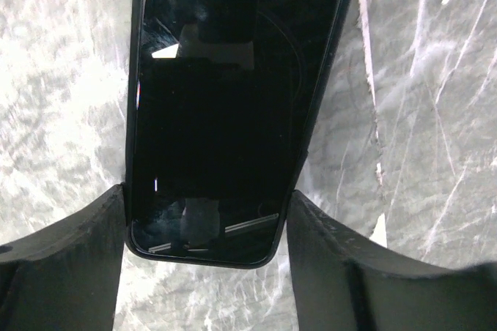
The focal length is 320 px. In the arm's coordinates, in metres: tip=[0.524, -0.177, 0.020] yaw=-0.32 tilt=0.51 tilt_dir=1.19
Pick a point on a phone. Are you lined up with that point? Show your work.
Phone: at (235, 37)
Spot straight below the gripper: (212, 194)
Error right in the image: about 0.010 m
Error up in the image: about 0.070 m
Image right, in the arm's axes = (cos(yaw), sin(yaw)) = (cos(-0.32), sin(-0.32)) = (0.949, -0.315)
Image up, in the arm's axes = (-sin(yaw), cos(yaw)) = (0.315, 0.949)
Move = error right * image right + error up * image up = 0.010 * (0.949, -0.315) + 0.070 * (0.315, 0.949) = (0.032, 0.063) m
Target = tip + move = (0.524, -0.177) + (0.032, 0.063) = (0.556, -0.114) m
Distance to move = sqrt(0.032^2 + 0.063^2) = 0.071 m
Lined up (within 0.02 m)? 0.071 >= 0.02, so no
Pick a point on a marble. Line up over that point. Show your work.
Marble: at (421, 162)
Spot straight below the gripper: (212, 194)
Error right in the image: about 0.098 m
Error up in the image: about 0.017 m
Image right, in the arm's axes = (cos(yaw), sin(yaw)) = (cos(-0.32), sin(-0.32)) = (0.949, -0.315)
Image up, in the arm's axes = (-sin(yaw), cos(yaw)) = (0.315, 0.949)
Move = error right * image right + error up * image up = 0.098 * (0.949, -0.315) + 0.017 * (0.315, 0.949) = (0.098, -0.015) m
Target = tip + move = (0.524, -0.177) + (0.098, -0.015) = (0.622, -0.192) m
Distance to move = sqrt(0.098^2 + (-0.015)^2) = 0.099 m
Already lined up (within 0.02 m)? 0.099 >= 0.02, so no
